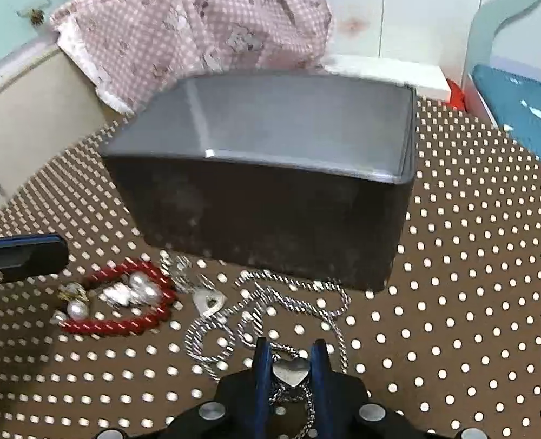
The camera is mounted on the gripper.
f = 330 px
- What's the distance from my viewpoint to point 1,276? A rough figure will do.
- 4 inches from the camera.
- Does point 510,180 lie farther from the camera than point 153,312? Return a boolean.
- true
- Next, the distance between point 1,276 and point 334,424. A rough figure will do.
- They're about 6 inches apart.
- Between point 58,251 and point 311,8, which is further from where the shot was taken?
- That's point 311,8.
